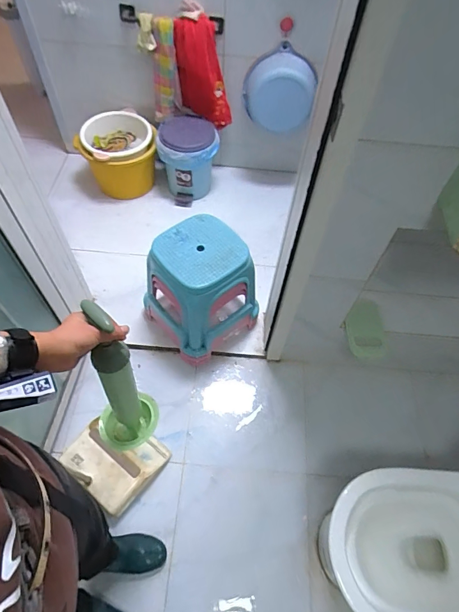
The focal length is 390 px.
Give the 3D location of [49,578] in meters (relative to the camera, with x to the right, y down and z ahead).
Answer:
(-0.157, 0.237, 0.336)

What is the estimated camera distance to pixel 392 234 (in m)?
0.879

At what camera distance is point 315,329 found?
123.9 cm

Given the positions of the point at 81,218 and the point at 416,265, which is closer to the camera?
the point at 416,265

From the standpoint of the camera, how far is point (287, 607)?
41.67 inches

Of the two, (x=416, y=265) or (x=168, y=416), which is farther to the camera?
(x=168, y=416)

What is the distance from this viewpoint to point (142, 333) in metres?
1.441

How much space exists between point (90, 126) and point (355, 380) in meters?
1.546

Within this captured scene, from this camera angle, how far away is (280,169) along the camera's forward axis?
1.888 meters

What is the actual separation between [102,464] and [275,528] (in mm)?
559

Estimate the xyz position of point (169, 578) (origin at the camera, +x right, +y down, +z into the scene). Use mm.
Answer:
(-171, 770, 1091)

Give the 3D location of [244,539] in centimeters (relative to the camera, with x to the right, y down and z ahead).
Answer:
(4.6, 70.0, 115.9)

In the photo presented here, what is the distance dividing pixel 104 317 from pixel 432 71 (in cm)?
61.2

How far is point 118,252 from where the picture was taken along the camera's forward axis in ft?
5.362

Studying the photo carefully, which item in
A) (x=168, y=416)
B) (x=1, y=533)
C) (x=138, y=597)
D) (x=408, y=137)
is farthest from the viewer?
(x=168, y=416)

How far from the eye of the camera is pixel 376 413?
1374mm

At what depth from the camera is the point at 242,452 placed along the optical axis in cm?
127.3

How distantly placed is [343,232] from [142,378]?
2.837ft

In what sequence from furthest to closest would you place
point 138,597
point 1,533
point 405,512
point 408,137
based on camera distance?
1. point 138,597
2. point 405,512
3. point 408,137
4. point 1,533

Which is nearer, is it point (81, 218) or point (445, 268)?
point (445, 268)

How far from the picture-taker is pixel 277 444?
1285mm

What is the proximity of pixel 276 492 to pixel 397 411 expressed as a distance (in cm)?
52.1

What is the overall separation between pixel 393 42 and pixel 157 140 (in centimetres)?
119.0
